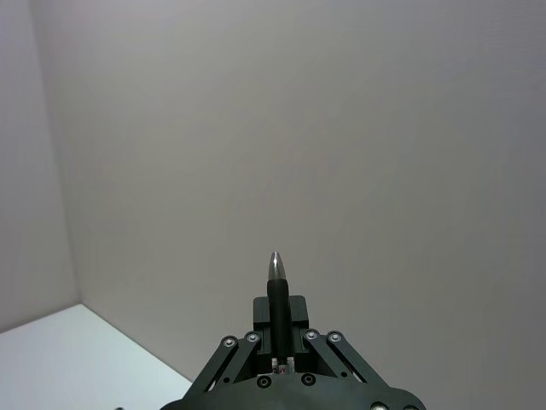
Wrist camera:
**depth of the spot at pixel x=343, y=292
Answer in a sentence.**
The spot at pixel x=343, y=292 appears at a camera distance of 322 mm.

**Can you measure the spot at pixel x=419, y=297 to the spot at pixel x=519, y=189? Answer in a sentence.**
The vector from the spot at pixel x=419, y=297 to the spot at pixel x=519, y=189 has a length of 111 mm.

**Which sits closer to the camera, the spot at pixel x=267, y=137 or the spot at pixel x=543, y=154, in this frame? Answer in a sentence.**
In the depth comparison of the spot at pixel x=267, y=137 and the spot at pixel x=543, y=154, the closer one is the spot at pixel x=543, y=154.

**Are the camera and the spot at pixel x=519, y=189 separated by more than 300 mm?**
no

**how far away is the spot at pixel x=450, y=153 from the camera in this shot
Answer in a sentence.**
From the lens, the spot at pixel x=450, y=153 is about 239 mm away.

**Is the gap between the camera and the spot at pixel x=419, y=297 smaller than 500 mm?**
yes

